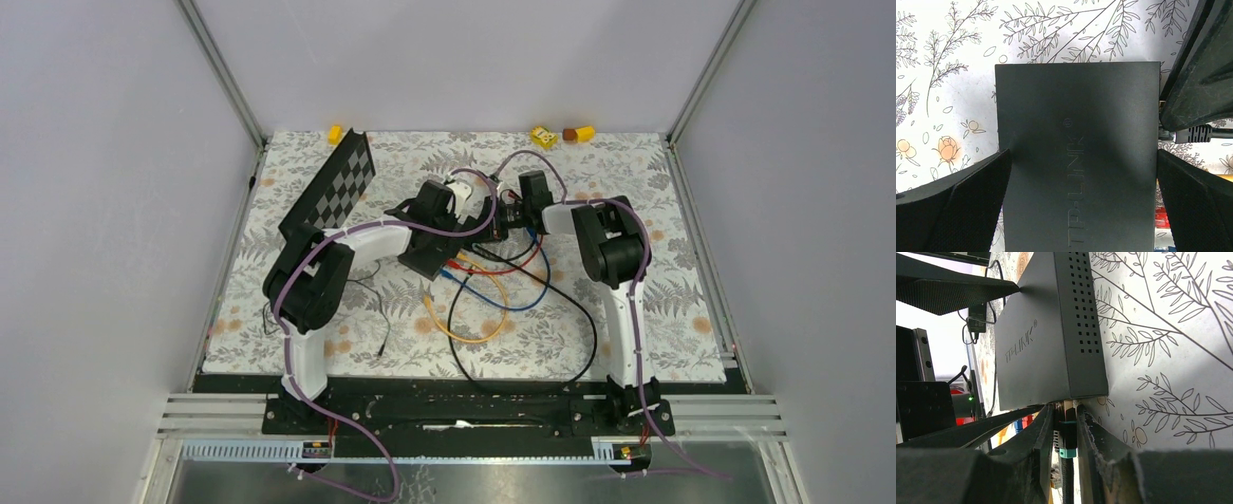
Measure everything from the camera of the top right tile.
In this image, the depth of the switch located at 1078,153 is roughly 142 mm.
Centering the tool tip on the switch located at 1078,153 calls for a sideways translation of 3 mm left.
